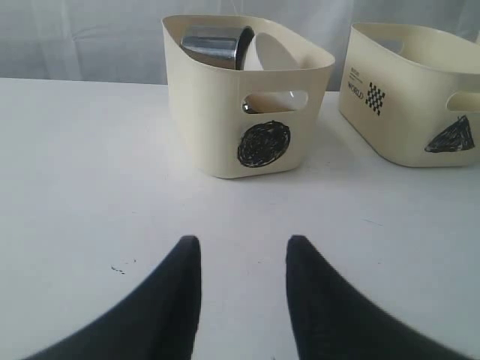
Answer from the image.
1. The circle bin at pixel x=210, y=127, relative to the gripper: left side or right side?
left
2. How far ahead of your fingertips is the circle bin, counting only the way the gripper faces?
about 11.6 in
